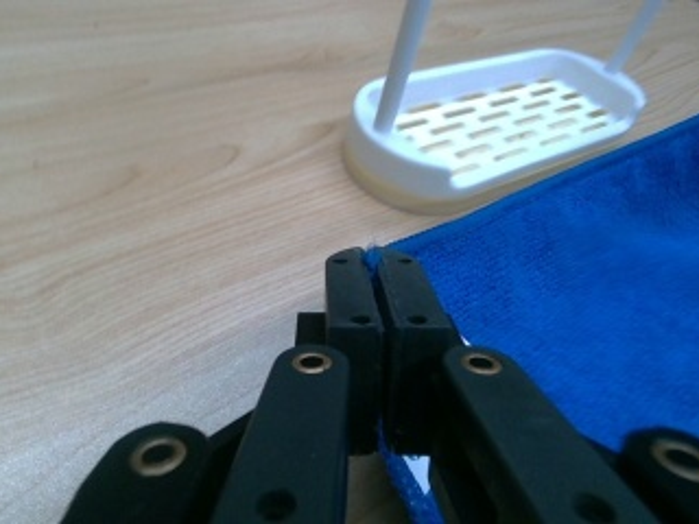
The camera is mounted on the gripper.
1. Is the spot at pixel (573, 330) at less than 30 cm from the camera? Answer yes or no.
yes
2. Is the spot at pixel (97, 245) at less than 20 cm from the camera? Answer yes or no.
yes
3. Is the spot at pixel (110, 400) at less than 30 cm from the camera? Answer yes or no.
yes
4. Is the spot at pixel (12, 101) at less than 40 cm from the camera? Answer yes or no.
yes
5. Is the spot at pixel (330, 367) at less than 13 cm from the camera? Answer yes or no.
yes
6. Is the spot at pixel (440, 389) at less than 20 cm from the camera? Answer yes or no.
yes
